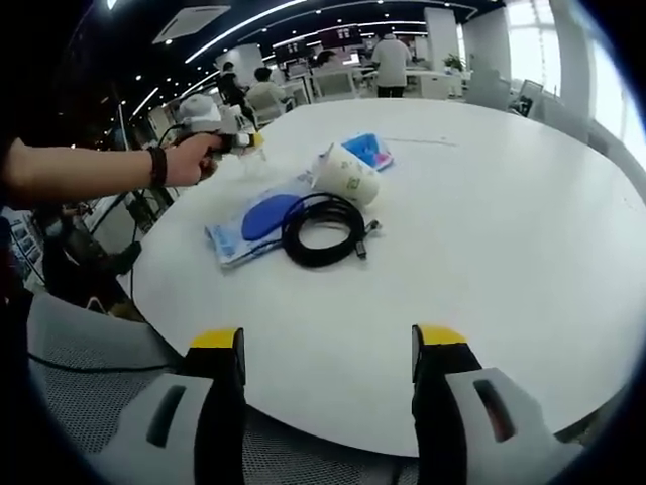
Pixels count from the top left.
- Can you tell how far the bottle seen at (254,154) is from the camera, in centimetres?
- 43cm
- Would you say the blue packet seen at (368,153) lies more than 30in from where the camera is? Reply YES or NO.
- NO
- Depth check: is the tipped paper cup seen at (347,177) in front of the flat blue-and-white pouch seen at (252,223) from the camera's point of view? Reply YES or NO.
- YES
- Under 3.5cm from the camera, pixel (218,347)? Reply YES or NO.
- NO
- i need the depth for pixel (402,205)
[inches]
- 12in
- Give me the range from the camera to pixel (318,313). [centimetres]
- 21cm
